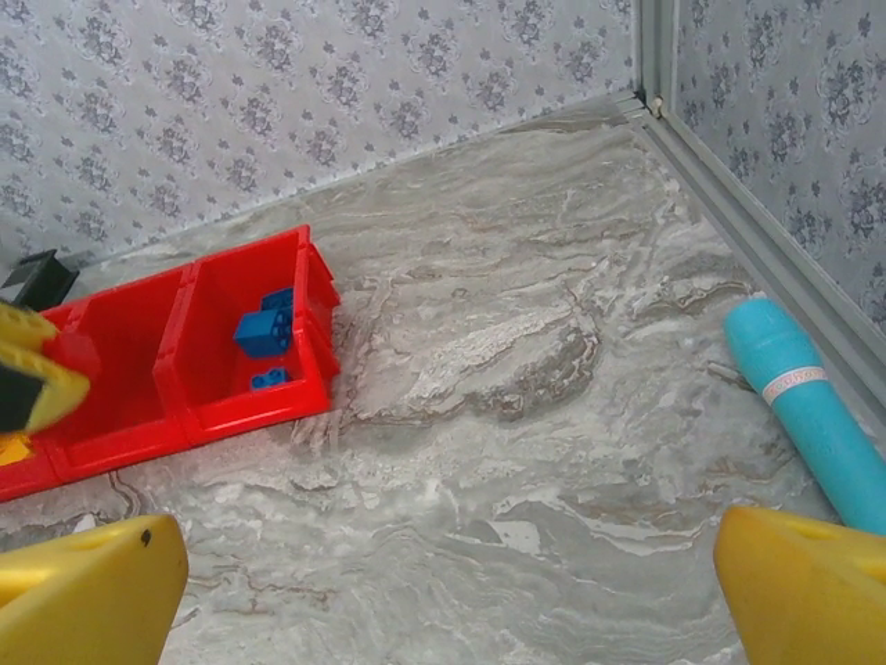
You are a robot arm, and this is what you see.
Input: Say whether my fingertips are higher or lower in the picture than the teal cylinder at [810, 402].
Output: The fingertips are lower in the picture.
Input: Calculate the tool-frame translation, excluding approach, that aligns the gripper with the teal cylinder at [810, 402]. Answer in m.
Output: It's 0.213 metres right and 0.098 metres down.
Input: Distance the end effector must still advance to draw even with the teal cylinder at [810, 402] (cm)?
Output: 19.5 centimetres.
